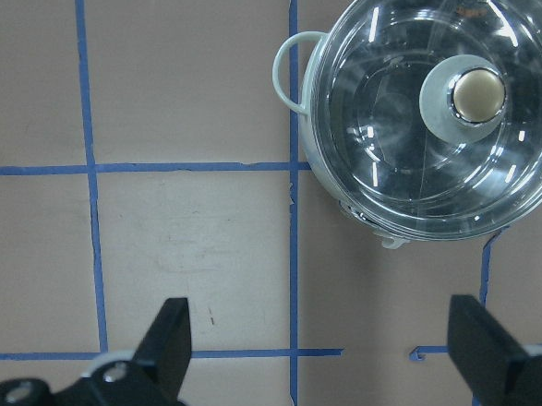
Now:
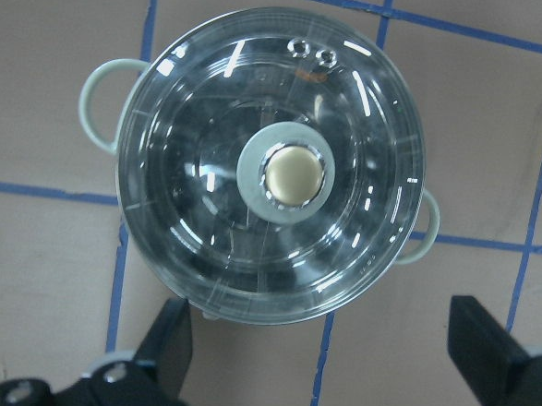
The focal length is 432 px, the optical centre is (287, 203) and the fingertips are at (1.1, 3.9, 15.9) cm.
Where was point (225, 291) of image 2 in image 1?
[411, 218]
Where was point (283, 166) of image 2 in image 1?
[470, 86]
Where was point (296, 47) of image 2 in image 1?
out of view
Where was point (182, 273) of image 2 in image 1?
[375, 206]
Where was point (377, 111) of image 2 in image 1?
[528, 42]
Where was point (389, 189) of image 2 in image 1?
out of view
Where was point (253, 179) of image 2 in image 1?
[436, 108]
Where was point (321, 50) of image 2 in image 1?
out of view
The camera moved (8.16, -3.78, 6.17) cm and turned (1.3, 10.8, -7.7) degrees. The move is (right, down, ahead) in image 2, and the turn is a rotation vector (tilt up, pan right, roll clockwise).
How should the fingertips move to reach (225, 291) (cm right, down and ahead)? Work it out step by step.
Same point in image 1: (411, 218)
Lens distortion: small
With the camera's turn undone = (411, 218) rotated by (-1.3, -10.8, 7.7) degrees = (323, 238)
Parallax in x = 323 − 225 = 98 px
Pixels from centre = 323 − 287 = 36 px
Depth = (focal length × move right − pixels from centre × move ahead) / parallax = (432 × 8.16 − 36 × 6.17) / 98 = (3525.12 − 222.12) / 98 = 3303 / 98 = 33.7 cm
Right of the camera = (x − centre x) × depth / focal length = (225 − 287) × 33.7 / 432 = -4.8 cm
Down from the camera = (y − centre y) × depth / focal length = (291 − 203) × 33.7 / 432 = 6.9 cm
Offset = (right, down, depth) − fingertips = (-4.8, 6.9, 33.7) − (1.1, 3.9, 15.9) = (-5.9, 3.0, 17.8) cm
Between the fingers? no
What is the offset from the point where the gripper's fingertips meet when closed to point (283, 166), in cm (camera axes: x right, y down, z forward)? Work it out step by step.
Same point in image 1: (470, 86)
Lens distortion: small
With the camera's turn undone = (470, 86) rotated by (-1.3, -10.8, 7.7) degrees = (392, 122)
Parallax in x = 392 − 283 = 109 px
Pixels from centre = 392 − 287 = 105 px
Depth = (focal length × move right − pixels from centre × move ahead) / parallax = (432 × 8.16 − 105 × 6.17) / 109 = (3525.12 − 647.85) / 109 = 2877.27 / 109 = 26.4 cm
Right of the camera = (x − centre x) × depth / focal length = (283 − 287) × 26.4 / 432 = -0.2 cm
Down from the camera = (y − centre y) × depth / focal length = (166 − 203) × 26.4 / 432 = -2.3 cm
Offset = (right, down, depth) − fingertips = (-0.2, -2.3, 26.4) − (1.1, 3.9, 15.9) = (-1.3, -6.2, 10.5) cm
Between the fingers? no
